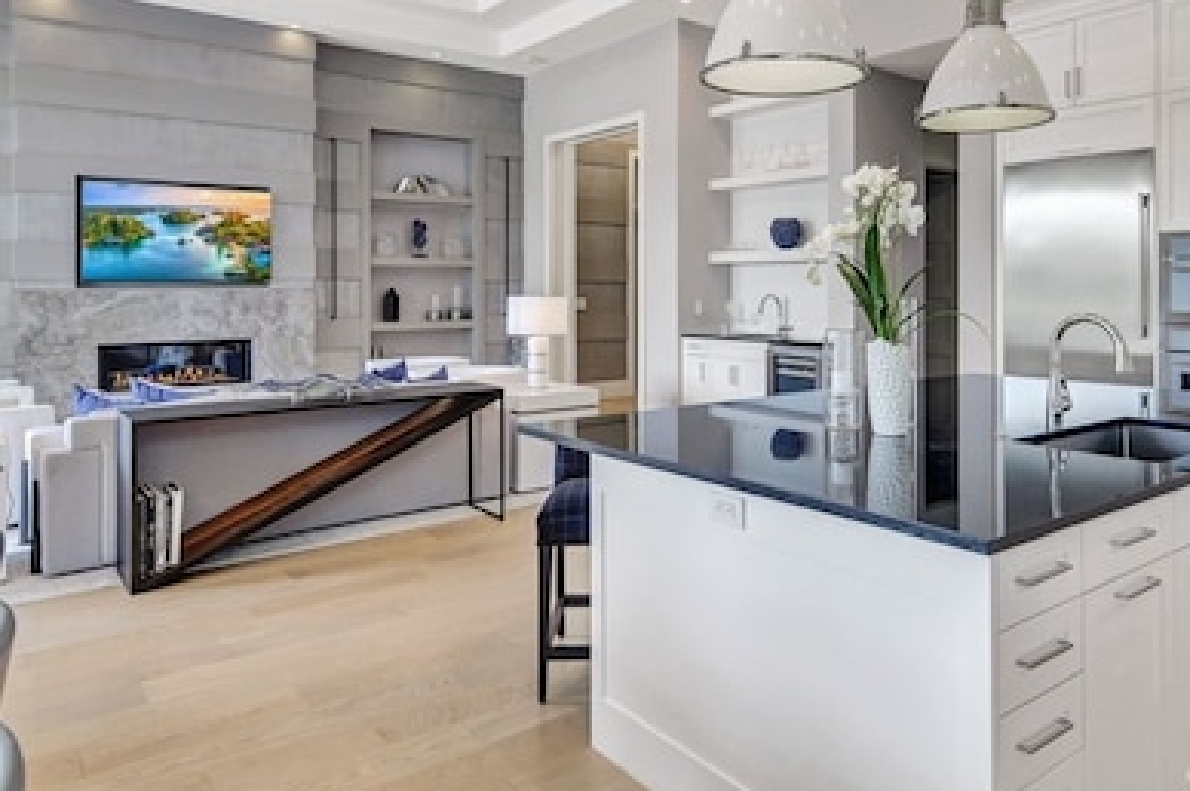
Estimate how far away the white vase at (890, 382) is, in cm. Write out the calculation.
Endpoints: (888, 340), (888, 438)
True size ≈ 25.2 cm
Apparent size = 438 - 340 = 98 px
Focal length ≈ 910 px
Distance = focal length × true size / apparent size = 910 × 25.2 / 98 = 234.0 cm
